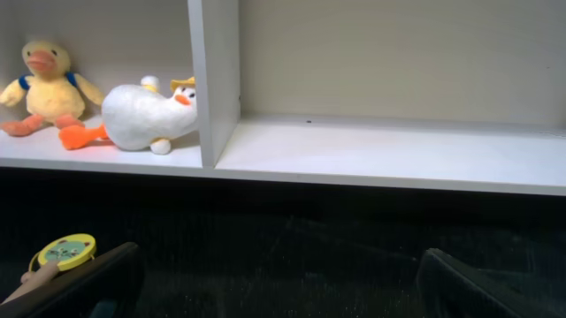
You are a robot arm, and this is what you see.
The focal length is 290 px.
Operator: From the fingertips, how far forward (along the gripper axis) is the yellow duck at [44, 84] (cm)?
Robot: 30 cm.
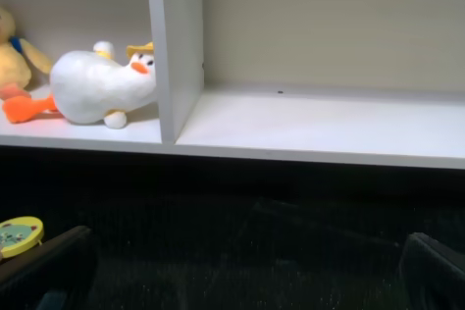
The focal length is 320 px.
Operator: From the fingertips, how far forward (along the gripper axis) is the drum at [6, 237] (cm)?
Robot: 14 cm.
